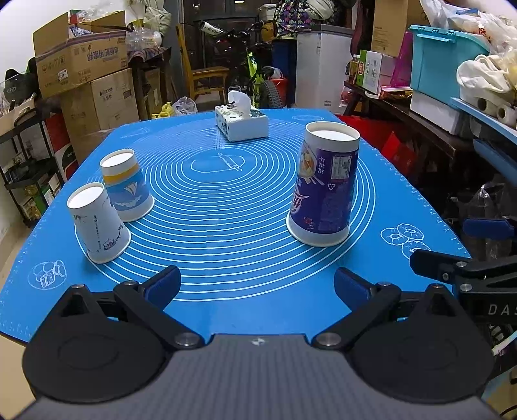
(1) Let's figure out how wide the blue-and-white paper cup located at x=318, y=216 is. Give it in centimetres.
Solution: 6.0 centimetres or so.
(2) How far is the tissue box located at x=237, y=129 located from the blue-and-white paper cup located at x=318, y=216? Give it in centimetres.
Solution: My estimate is 30.7 centimetres.
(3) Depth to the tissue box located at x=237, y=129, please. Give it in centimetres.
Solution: 47.6 centimetres or so.
